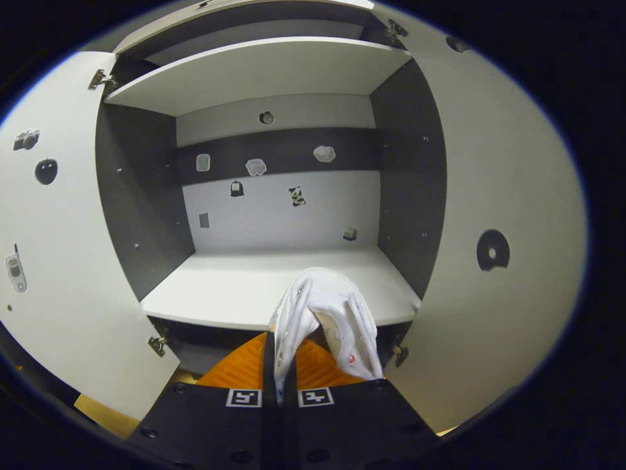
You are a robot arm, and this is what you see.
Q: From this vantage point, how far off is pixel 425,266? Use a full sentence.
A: From where the picture was taken, pixel 425,266 is about 0.288 metres away.
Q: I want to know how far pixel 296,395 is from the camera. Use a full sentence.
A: The distance from the camera to pixel 296,395 is 0.061 metres.
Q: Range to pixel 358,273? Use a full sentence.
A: Pixel 358,273 is at a depth of 0.403 metres.
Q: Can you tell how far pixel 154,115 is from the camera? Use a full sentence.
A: Pixel 154,115 lies at roughly 0.292 metres from the camera.
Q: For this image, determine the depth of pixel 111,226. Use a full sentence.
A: The depth at pixel 111,226 is 0.211 metres.
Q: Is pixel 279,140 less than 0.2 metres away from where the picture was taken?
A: Nope.
